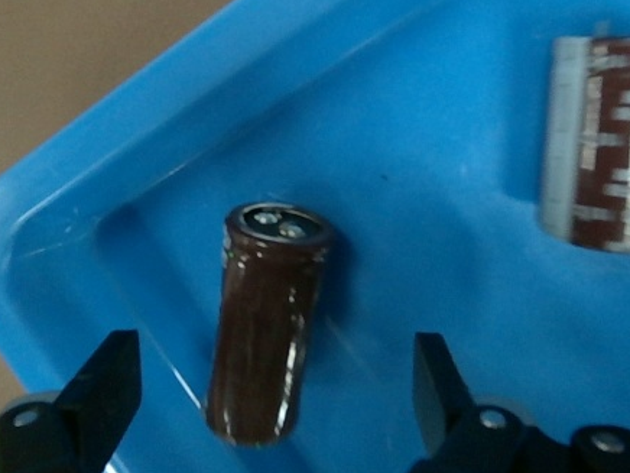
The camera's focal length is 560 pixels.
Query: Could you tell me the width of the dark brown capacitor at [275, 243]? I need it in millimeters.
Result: 23 millimeters
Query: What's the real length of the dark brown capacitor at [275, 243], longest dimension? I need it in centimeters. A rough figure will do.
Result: 7 centimeters
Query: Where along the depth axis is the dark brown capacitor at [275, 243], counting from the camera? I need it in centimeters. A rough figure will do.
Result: 14 centimeters
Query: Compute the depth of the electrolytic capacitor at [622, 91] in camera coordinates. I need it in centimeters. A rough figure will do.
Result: 11 centimeters
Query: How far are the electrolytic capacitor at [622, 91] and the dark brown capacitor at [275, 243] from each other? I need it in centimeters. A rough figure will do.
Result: 8 centimeters
